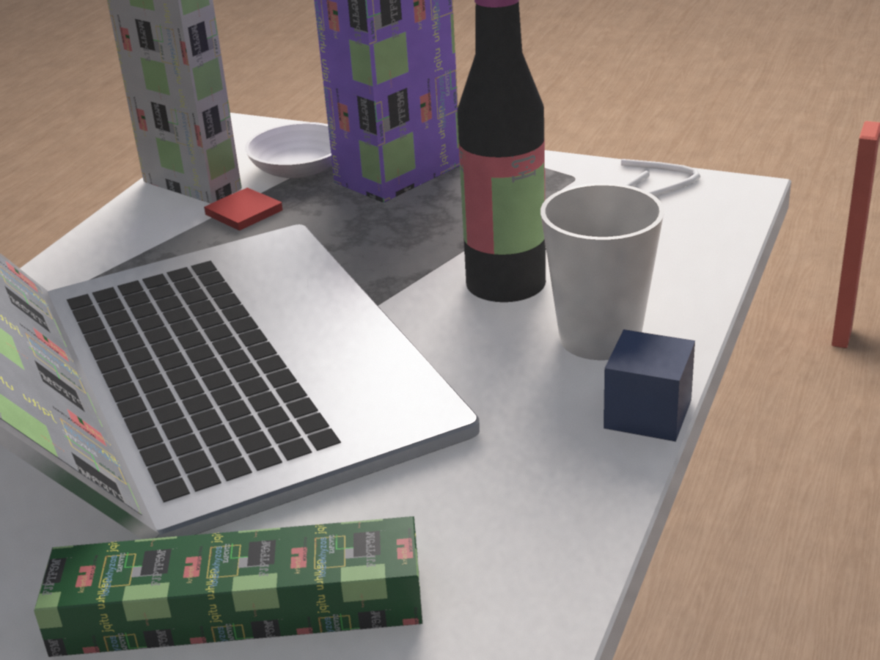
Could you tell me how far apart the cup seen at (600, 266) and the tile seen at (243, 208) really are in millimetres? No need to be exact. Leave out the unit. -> 373
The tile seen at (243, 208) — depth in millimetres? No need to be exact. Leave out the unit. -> 1045
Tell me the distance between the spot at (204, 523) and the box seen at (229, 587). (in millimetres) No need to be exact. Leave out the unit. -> 89
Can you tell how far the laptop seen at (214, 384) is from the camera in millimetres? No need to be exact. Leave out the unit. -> 818
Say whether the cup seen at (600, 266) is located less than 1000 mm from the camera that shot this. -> yes
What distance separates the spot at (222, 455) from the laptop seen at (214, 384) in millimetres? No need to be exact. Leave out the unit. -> 77
